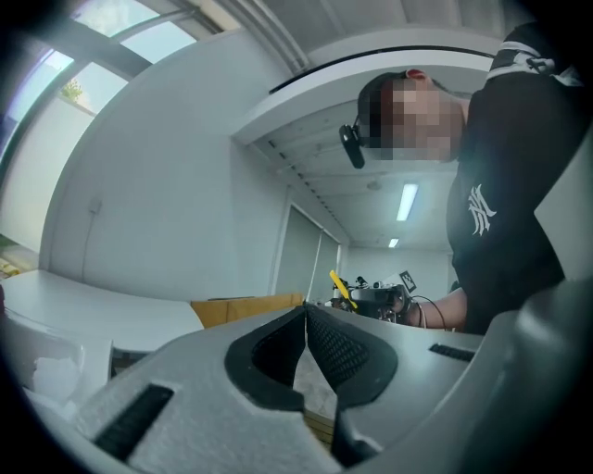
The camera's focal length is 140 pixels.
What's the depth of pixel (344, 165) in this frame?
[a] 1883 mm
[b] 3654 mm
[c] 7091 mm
[a]
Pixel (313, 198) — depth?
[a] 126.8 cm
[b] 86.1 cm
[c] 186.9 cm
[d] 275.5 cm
[d]
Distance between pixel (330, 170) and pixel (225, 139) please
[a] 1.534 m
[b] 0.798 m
[a]
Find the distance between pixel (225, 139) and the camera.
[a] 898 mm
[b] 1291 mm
[b]
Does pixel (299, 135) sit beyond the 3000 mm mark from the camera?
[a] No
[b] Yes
[a]
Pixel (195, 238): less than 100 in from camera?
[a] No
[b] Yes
[b]
